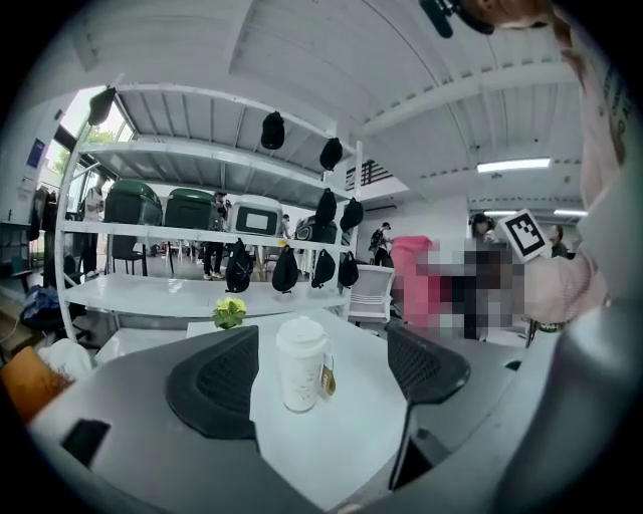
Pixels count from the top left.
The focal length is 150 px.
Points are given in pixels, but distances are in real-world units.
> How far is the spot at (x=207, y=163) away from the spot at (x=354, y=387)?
The estimated distance from the spot at (x=354, y=387) to the spot at (x=207, y=163) is 123.4 cm.
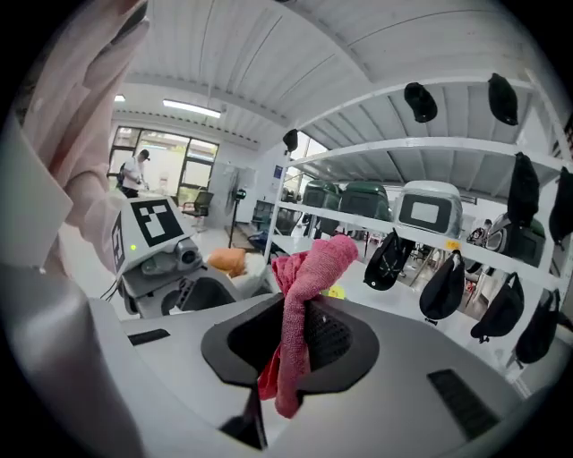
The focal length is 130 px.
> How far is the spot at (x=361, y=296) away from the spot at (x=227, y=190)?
The estimated distance from the spot at (x=227, y=190) to the spot at (x=361, y=296) is 410.1 cm.
